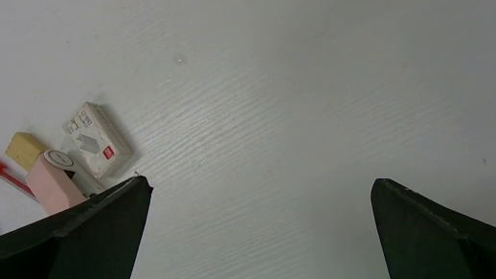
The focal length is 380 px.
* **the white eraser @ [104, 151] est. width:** 3.2 centimetres
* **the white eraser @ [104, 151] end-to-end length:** 5.5 centimetres
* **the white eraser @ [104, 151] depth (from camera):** 28.6 centimetres
